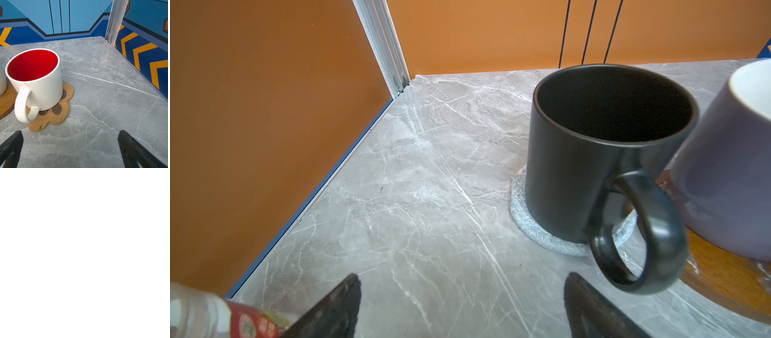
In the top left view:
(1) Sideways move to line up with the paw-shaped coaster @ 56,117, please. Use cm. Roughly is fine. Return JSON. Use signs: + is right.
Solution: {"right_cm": -3}
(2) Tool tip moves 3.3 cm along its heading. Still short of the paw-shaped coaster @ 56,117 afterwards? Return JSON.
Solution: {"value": true}
